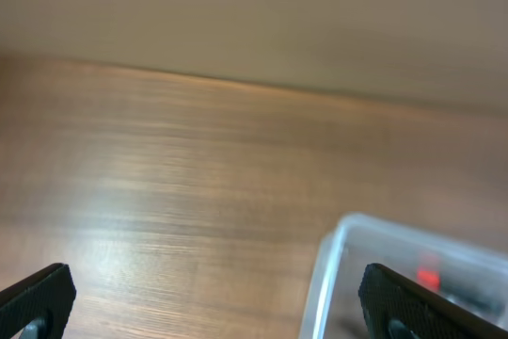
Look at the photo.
To grasp the container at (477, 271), the jaws have to slide right.
The z-distance from the camera to the container is 0.38 meters.
